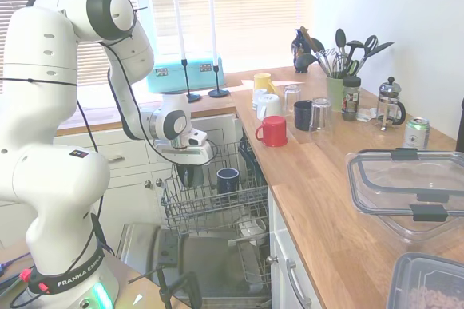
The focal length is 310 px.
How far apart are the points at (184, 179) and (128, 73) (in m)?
0.472
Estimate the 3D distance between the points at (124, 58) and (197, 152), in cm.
41.7
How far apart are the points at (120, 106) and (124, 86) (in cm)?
8.8
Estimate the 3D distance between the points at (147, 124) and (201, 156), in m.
0.223
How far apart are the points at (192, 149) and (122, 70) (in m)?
0.377
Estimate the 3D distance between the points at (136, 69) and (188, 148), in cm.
36.4
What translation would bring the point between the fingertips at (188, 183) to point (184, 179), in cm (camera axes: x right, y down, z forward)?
-1.1, -1.8, -1.6
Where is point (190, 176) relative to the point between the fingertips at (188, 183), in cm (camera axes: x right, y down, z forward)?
1.3, -2.7, -2.0
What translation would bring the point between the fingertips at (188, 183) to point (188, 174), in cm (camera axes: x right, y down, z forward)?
0.6, -3.7, -2.8
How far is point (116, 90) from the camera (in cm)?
85.1
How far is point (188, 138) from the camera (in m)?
1.021
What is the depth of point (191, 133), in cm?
103.8
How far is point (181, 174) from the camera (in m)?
1.108
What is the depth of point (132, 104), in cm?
91.0
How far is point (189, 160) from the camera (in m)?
1.071
